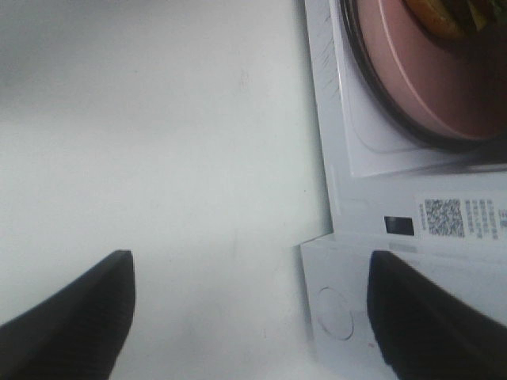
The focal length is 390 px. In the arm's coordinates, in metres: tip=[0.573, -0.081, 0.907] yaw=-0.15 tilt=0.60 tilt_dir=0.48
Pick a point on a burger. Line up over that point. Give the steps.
Burger: pixel (447, 19)
Where the gripper would land: (131, 217)
Error right in the picture ≈ 0.220 m
Error up in the picture ≈ 0.145 m
Picture right, in the arm's axes = (cos(yaw), sin(yaw)) = (cos(-0.15), sin(-0.15)) = (0.989, -0.149)
Picture up, in the arm's axes = (-sin(yaw), cos(yaw)) = (0.149, 0.989)
Move = error right * picture right + error up * picture up = 0.220 * (0.989, -0.149) + 0.145 * (0.149, 0.989) = (0.239, 0.111) m
Target = tip + move = (0.573, -0.081) + (0.239, 0.111) = (0.812, 0.030) m
Distance to move = sqrt(0.239^2 + 0.111^2) = 0.264 m
Lined up to begin with (within 0.02 m)? 0.264 >= 0.02, so no
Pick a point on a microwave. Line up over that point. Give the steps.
Microwave: pixel (453, 210)
Where the gripper would land: (131, 217)
Error right in the picture ≈ 0.123 m
Error up in the picture ≈ 0.012 m
Picture right, in the arm's axes = (cos(yaw), sin(yaw)) = (cos(-0.15), sin(-0.15)) = (0.989, -0.149)
Picture up, in the arm's axes = (-sin(yaw), cos(yaw)) = (0.149, 0.989)
Move = error right * picture right + error up * picture up = 0.123 * (0.989, -0.149) + 0.012 * (0.149, 0.989) = (0.123, -0.006) m
Target = tip + move = (0.573, -0.081) + (0.123, -0.006) = (0.696, -0.087) m
Distance to move = sqrt(0.123^2 + (-0.006)^2) = 0.123 m
Lined up to begin with (within 0.02 m)? 0.123 >= 0.02, so no
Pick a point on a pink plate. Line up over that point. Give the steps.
Pink plate: pixel (449, 83)
Where the gripper would land: (131, 217)
Error right in the picture ≈ 0.246 m
Error up in the picture ≈ 0.103 m
Picture right, in the arm's axes = (cos(yaw), sin(yaw)) = (cos(-0.15), sin(-0.15)) = (0.989, -0.149)
Picture up, in the arm's axes = (-sin(yaw), cos(yaw)) = (0.149, 0.989)
Move = error right * picture right + error up * picture up = 0.246 * (0.989, -0.149) + 0.103 * (0.149, 0.989) = (0.259, 0.065) m
Target = tip + move = (0.573, -0.081) + (0.259, 0.065) = (0.832, -0.016) m
Distance to move = sqrt(0.259^2 + 0.065^2) = 0.267 m
Lined up to begin with (within 0.02 m)? 0.267 >= 0.02, so no
